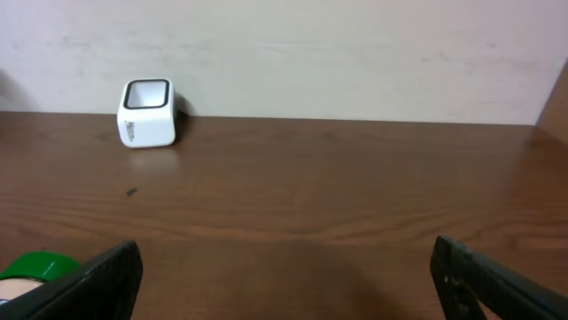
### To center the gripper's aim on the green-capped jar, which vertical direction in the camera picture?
down

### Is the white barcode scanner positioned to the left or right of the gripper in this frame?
left

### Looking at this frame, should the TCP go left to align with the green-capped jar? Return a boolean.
True

